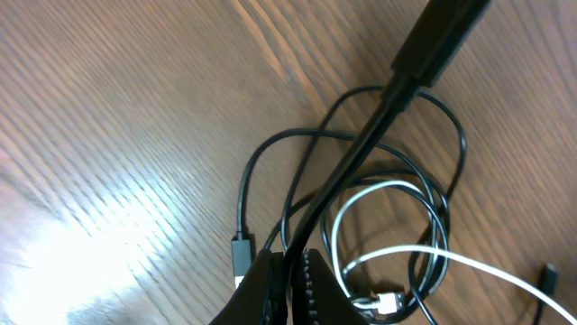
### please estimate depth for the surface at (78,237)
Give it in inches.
7.9 inches

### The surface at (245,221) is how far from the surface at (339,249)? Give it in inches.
3.0 inches

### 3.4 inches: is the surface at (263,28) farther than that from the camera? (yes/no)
Yes

